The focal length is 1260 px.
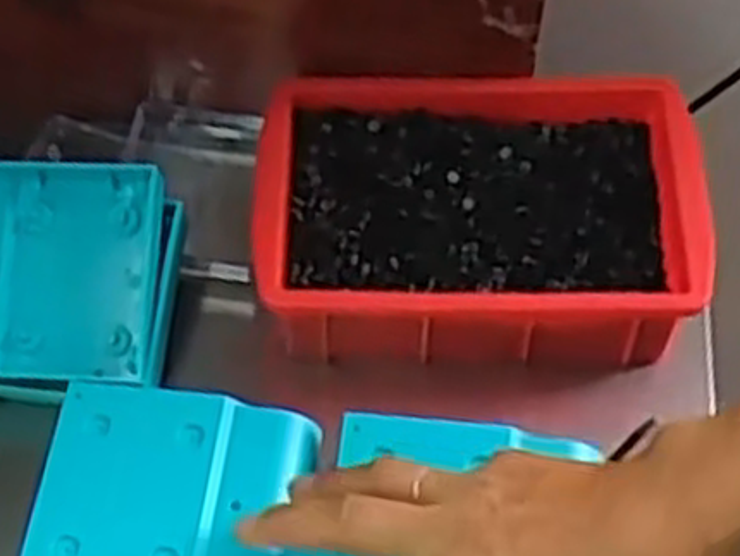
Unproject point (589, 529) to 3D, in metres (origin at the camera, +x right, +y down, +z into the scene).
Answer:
(0.072, 0.083, 0.419)

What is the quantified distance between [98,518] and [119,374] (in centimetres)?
8.2

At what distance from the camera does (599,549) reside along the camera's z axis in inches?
16.31

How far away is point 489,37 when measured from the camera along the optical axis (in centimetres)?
61.0

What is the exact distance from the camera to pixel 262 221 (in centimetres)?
61.5

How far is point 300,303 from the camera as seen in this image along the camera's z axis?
0.558 m

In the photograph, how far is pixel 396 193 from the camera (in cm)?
61.9

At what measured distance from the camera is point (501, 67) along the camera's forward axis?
2.051 ft

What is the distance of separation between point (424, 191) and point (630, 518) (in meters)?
0.245

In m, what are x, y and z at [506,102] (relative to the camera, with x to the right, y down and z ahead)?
(0.067, -0.086, 0.636)

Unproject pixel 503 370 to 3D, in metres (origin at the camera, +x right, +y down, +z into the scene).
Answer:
(0.064, 0.045, 0.616)

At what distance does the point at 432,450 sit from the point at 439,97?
0.621ft

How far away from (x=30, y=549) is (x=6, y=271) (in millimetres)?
148

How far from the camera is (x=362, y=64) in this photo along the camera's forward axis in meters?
0.627

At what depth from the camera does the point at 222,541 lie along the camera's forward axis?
0.520m

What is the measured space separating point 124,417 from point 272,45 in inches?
7.80

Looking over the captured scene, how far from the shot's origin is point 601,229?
0.615 m

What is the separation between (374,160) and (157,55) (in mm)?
124
